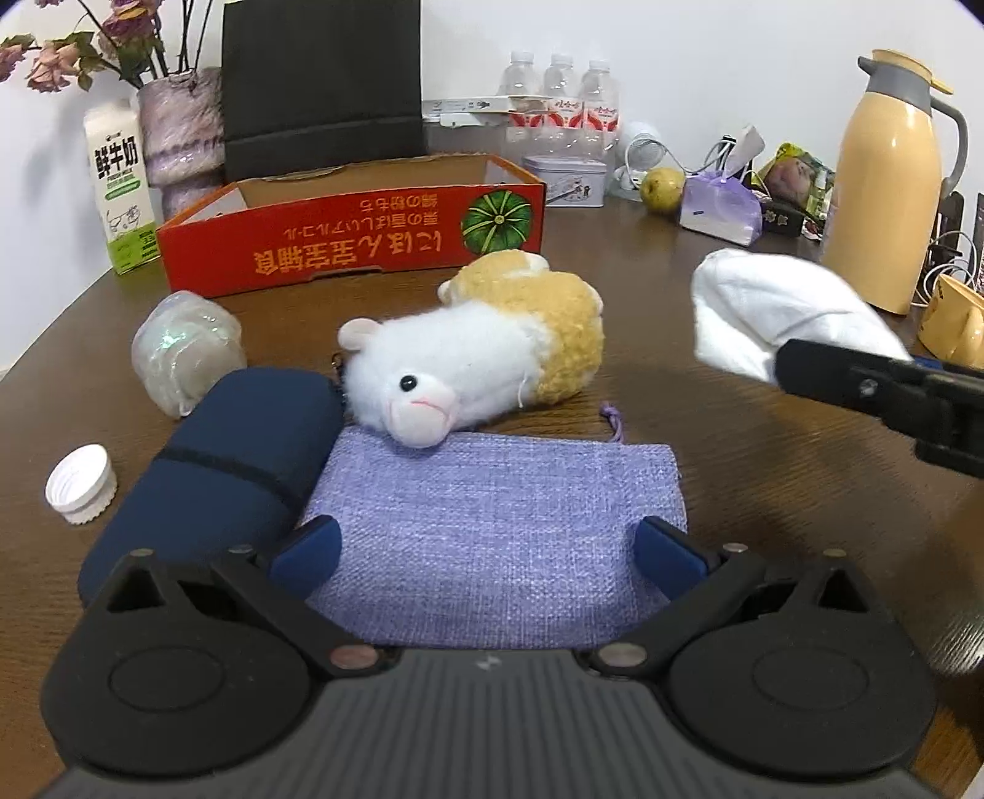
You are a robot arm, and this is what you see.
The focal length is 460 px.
Q1. Measure longest side of the plush hamster at x=473, y=345.
A1. 4.8 inches

Q2. How far away does the red cardboard box at x=349, y=240 sit from the point where this was shot?
A2. 13.2 inches

Q3. Measure the straight-line distance from the navy case at x=221, y=468 to the plush hamster at x=473, y=345.
A3. 4.2 inches

Q4. distance from camera to the purple cloth pouch at x=492, y=522?
A4. 6.3 inches

Q5. Camera distance of the plush hamster at x=473, y=345?
A5. 6.9 inches

